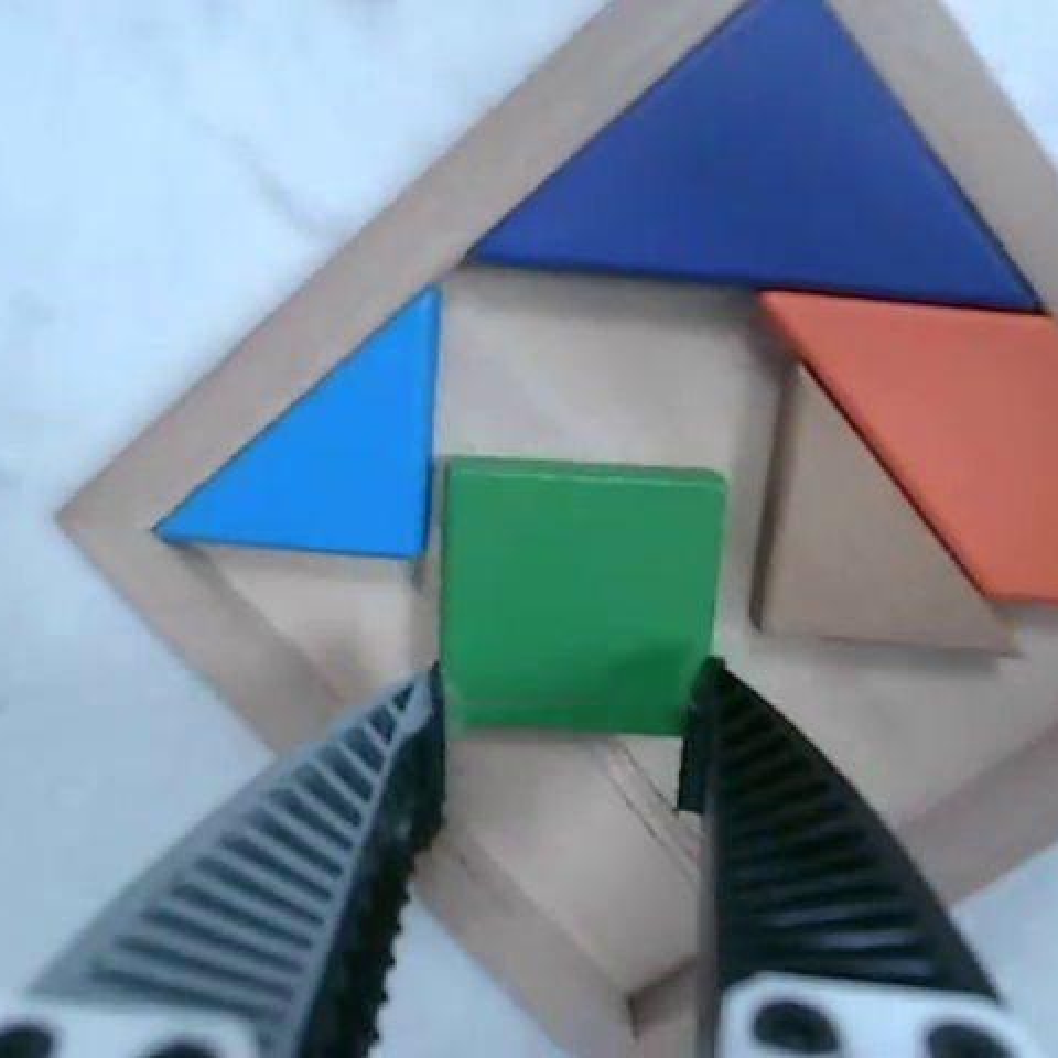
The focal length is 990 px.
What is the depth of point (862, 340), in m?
0.119
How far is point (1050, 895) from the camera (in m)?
0.145
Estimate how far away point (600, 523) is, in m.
0.125
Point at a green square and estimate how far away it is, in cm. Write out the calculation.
Position in the image: (580, 574)
Edges: (441, 596), (714, 604)
Apparent size = √((714 - 441)² + (604 - 596)²) = 273 px
Real size ≈ 3.5 cm
Depth = focal length × real size / apparent size = 990 × 3.5 / 273 = 12.7 cm
